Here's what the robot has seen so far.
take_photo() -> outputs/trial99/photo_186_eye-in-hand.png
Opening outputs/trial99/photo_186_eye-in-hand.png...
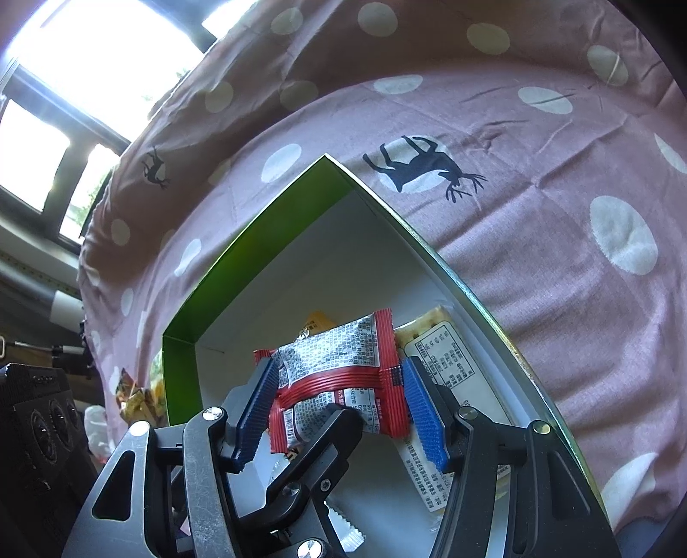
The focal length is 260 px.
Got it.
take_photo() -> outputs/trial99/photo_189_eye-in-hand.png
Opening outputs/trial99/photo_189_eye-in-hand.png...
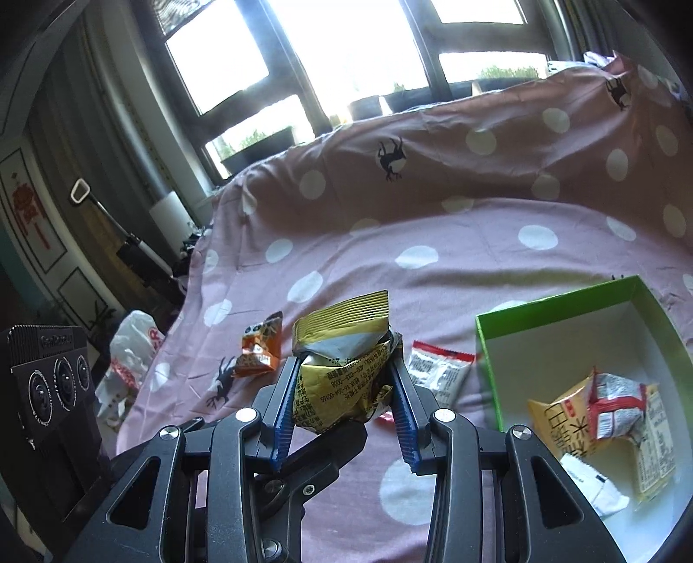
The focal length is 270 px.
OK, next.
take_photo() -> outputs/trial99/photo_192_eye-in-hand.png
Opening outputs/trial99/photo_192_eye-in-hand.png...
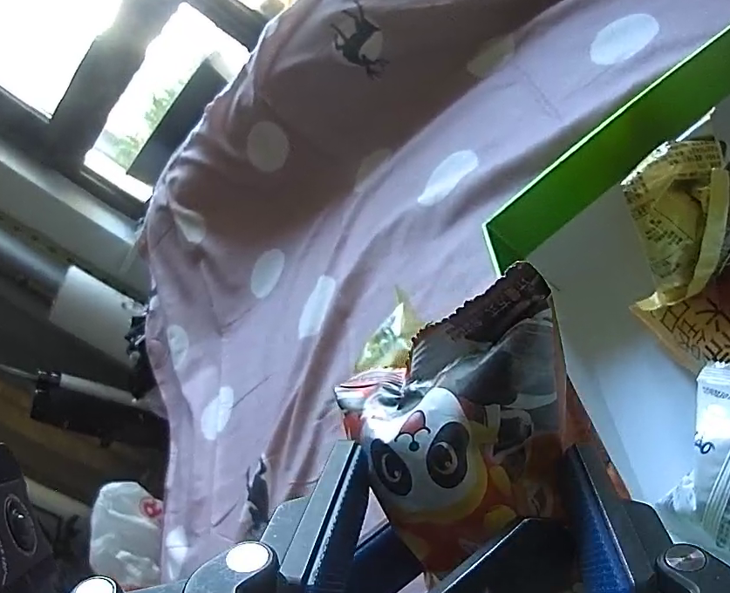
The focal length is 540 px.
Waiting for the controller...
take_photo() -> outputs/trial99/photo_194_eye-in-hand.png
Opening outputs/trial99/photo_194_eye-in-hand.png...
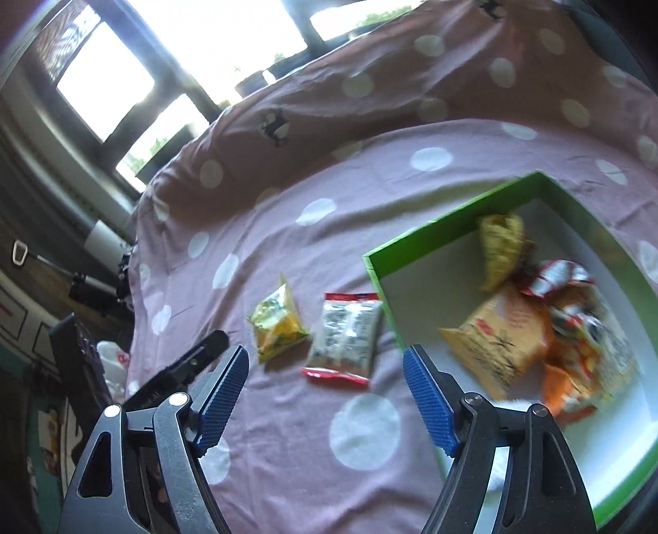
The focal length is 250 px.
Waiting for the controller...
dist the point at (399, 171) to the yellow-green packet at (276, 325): 285 millimeters
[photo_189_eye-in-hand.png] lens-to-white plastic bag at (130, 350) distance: 636 millimeters
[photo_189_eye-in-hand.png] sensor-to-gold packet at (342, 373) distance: 91 millimeters
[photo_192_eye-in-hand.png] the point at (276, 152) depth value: 713 millimeters
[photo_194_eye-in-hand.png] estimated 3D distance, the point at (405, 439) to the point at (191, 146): 720 millimeters
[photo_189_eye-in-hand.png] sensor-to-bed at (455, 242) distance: 396 millimeters
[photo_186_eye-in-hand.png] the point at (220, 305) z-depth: 198 millimeters
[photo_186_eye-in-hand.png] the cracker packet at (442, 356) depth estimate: 120 millimeters
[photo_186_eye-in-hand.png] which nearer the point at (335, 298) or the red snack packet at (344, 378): the red snack packet at (344, 378)
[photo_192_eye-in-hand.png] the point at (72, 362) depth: 1446 millimeters
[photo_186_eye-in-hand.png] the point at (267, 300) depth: 212 millimeters
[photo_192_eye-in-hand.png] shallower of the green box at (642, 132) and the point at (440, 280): the green box at (642, 132)
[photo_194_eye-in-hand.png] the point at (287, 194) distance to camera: 471 millimeters
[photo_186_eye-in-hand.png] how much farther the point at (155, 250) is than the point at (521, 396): 397 millimeters
